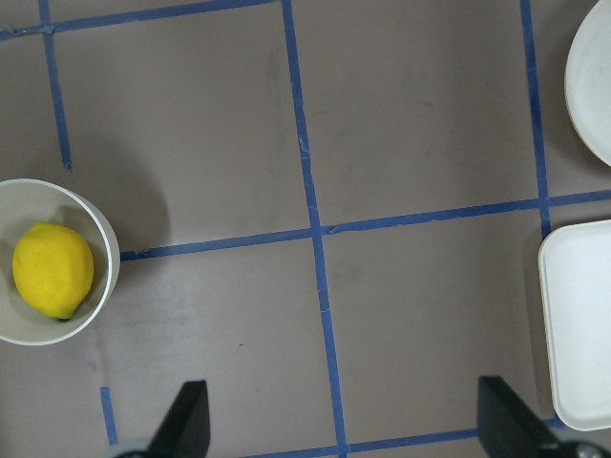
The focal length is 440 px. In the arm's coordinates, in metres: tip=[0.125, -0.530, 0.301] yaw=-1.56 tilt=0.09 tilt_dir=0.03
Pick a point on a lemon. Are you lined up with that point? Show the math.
Lemon: pixel (52, 257)
Where the gripper would land: (321, 278)
Offset right in the image ≈ -0.246 m
Offset up in the image ≈ 0.034 m
Image right, in the arm's axes = (cos(yaw), sin(yaw)) = (cos(-1.56), sin(-1.56)) = (0.011, -1.000)
Image up, in the arm's axes = (-sin(yaw), cos(yaw)) = (1.000, 0.011)
Move = offset right * image right + offset up * image up = -0.246 * (0.011, -1.000) + 0.034 * (1.000, 0.011) = (0.031, 0.246) m
New position = tip + move = (0.125, -0.530) + (0.031, 0.246) = (0.156, -0.284) m
Length of the move = sqrt(0.031^2 + 0.246^2) = 0.248 m
Lined up (within 0.02 m)? 0.248 >= 0.02, so no
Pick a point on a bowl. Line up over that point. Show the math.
Bowl: pixel (29, 200)
Where the gripper would land: (321, 278)
Offset right in the image ≈ -0.282 m
Offset up in the image ≈ 0.088 m
Image right, in the arm's axes = (cos(yaw), sin(yaw)) = (cos(-1.56), sin(-1.56)) = (0.011, -1.000)
Image up, in the arm's axes = (-sin(yaw), cos(yaw)) = (1.000, 0.011)
Move = offset right * image right + offset up * image up = -0.282 * (0.011, -1.000) + 0.088 * (1.000, 0.011) = (0.085, 0.283) m
New position = tip + move = (0.125, -0.530) + (0.085, 0.283) = (0.210, -0.247) m
Length of the move = sqrt(0.085^2 + 0.283^2) = 0.295 m
Lined up before the move (within 0.02 m)? 0.295 >= 0.02, so no
